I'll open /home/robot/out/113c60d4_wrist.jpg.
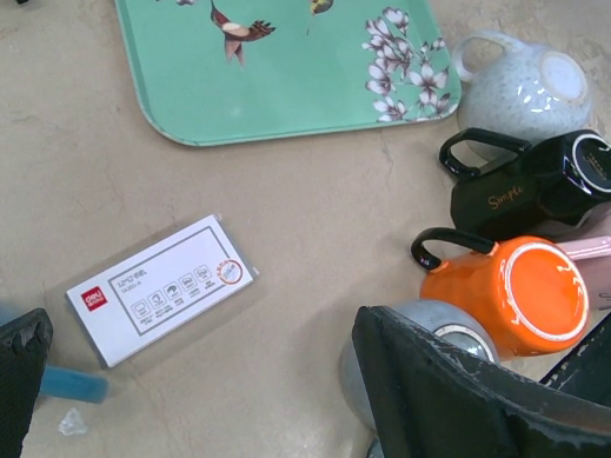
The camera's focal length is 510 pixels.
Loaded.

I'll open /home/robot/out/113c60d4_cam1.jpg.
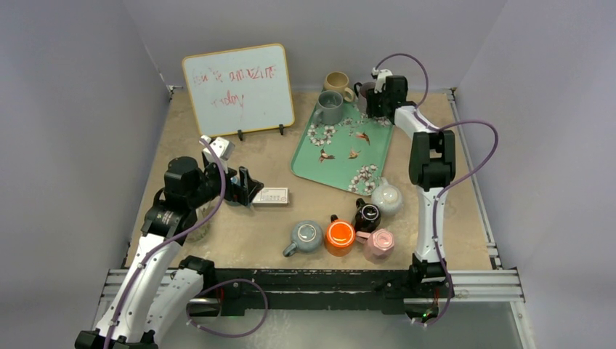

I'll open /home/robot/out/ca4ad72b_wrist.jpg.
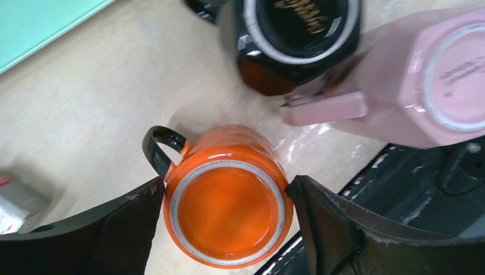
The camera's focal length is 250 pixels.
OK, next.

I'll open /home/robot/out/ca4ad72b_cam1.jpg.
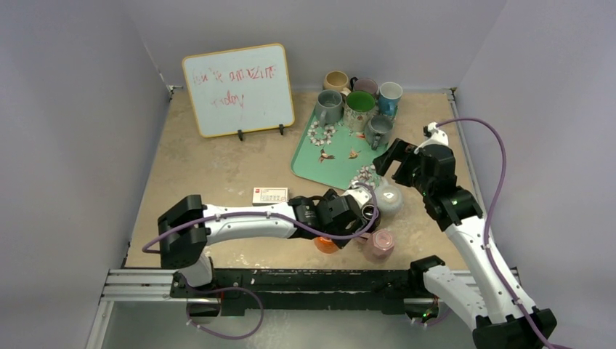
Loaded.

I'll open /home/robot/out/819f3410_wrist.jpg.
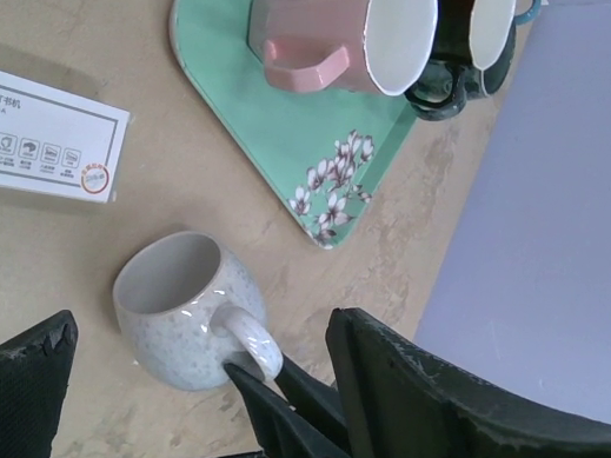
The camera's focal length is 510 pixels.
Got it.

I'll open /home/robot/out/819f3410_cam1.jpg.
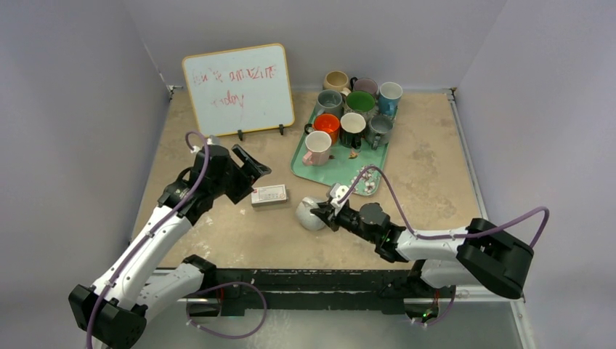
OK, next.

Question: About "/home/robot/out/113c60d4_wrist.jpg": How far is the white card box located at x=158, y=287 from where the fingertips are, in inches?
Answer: 7.3 inches

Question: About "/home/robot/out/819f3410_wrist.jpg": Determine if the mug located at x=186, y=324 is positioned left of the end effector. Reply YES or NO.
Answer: YES

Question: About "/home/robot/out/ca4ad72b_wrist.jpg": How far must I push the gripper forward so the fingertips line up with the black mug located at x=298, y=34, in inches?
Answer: 0.9 inches

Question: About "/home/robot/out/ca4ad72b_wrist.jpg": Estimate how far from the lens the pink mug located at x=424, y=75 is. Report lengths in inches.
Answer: 4.3 inches

